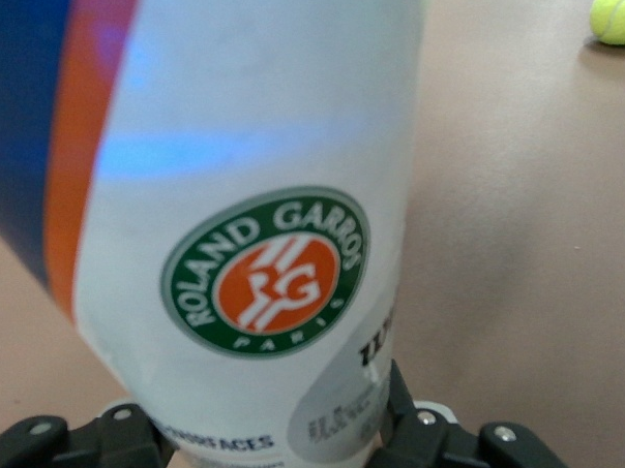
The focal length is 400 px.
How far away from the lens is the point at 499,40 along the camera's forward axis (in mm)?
457

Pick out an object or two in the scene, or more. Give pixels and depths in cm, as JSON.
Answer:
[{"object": "can", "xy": [246, 225], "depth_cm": 5.7}]

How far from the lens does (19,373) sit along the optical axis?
0.205 meters

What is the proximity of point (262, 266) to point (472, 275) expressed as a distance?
195 mm

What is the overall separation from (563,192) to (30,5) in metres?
0.304

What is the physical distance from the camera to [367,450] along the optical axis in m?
0.120

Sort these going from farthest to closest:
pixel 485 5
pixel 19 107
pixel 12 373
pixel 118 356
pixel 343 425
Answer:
pixel 485 5
pixel 12 373
pixel 343 425
pixel 118 356
pixel 19 107

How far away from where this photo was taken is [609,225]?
247 mm

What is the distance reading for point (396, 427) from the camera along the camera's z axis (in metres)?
0.114

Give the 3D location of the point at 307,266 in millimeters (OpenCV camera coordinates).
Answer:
(-1, 5, 65)

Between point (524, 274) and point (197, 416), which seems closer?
point (197, 416)

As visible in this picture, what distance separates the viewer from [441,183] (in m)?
0.287

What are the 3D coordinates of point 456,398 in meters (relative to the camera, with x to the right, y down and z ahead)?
(0.066, 0.075, 0.181)

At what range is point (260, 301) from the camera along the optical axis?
0.064 meters

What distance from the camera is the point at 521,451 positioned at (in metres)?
0.096

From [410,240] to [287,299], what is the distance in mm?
195

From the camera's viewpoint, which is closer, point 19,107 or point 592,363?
point 19,107

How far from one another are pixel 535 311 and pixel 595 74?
11.97 inches
